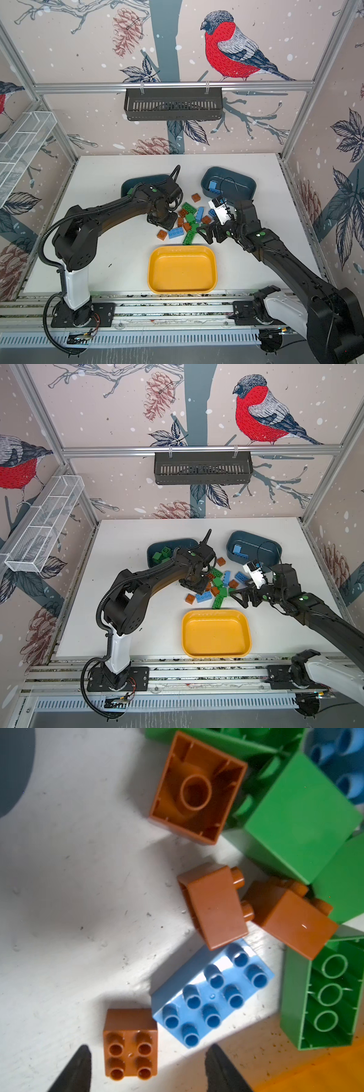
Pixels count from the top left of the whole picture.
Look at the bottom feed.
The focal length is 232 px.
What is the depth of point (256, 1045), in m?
0.160
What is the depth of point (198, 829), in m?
0.111
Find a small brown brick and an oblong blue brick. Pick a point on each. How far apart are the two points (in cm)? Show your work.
Small brown brick: at (130, 1044), depth ≈ 13.5 cm
Oblong blue brick: at (212, 994), depth ≈ 12.7 cm
Gap in the image plane ≈ 5.4 cm
Depth gap = 13.5 - 12.7 = 0.8 cm
Distance = √(gap in the image plane² + depth gap²) = √(5.4² + 0.8²) = 5.5 cm
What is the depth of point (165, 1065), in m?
0.163
